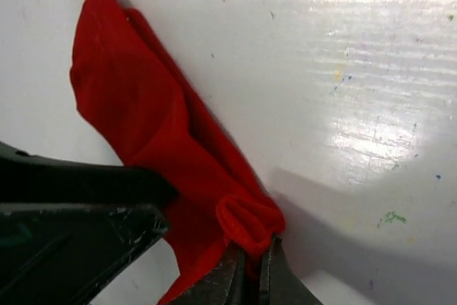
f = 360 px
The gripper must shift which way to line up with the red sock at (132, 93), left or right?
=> Left.
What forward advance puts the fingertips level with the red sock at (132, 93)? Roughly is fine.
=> 3 inches.
